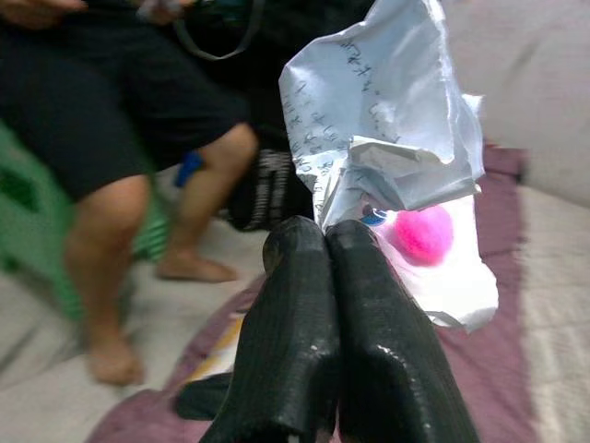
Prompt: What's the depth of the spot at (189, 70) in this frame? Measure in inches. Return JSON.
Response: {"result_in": 33}

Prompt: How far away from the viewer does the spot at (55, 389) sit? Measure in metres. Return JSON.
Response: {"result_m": 0.84}

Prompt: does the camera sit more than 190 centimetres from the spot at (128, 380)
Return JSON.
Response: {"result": false}

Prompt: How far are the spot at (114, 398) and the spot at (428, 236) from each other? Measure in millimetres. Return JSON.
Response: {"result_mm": 941}

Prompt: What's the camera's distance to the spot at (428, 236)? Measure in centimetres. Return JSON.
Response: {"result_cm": 12}

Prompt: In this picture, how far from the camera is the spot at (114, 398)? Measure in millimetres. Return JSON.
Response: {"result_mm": 847}

